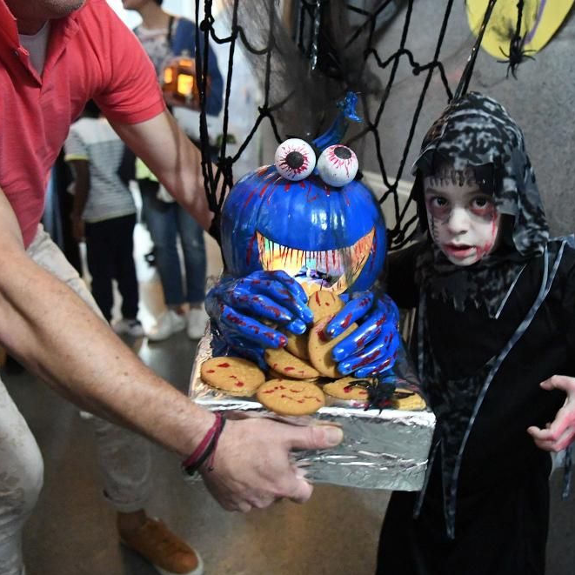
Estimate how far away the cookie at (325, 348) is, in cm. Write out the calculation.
Endpoints: (354, 322), (336, 378)
Real span ~ 7.6 cm
Apparent span = sqrt((354 - 336)**2 + (378 - 322)**2) = 59 px
Focal length ~ 580 px
Depth = focal length * real span / apparent span = 580 * 7.6 / 59 = 74.7 cm
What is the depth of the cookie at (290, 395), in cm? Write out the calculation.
Endpoints: (255, 395), (325, 400)
Real span ~ 8.5 cm
Apparent span = sqrt((325 - 255)**2 + (400 - 395)**2) = 70 px
Depth = focal length * real span / apparent span = 580 * 8.5 / 70 = 70.4 cm
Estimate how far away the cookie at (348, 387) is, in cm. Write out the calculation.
Endpoints: (322, 387), (368, 391)
Real span ~ 5.8 cm
Apparent span = sqrt((368 - 322)**2 + (391 - 387)**2) = 46 px
Depth = focal length * real span / apparent span = 580 * 5.8 / 46 = 73.1 cm
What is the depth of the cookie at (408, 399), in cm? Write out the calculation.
Endpoints: (394, 398), (426, 404)
Real span ~ 4.1 cm
Apparent span = sqrt((426 - 394)**2 + (404 - 398)**2) = 33 px
Depth = focal length * real span / apparent span = 580 * 4.1 / 33 = 72.1 cm
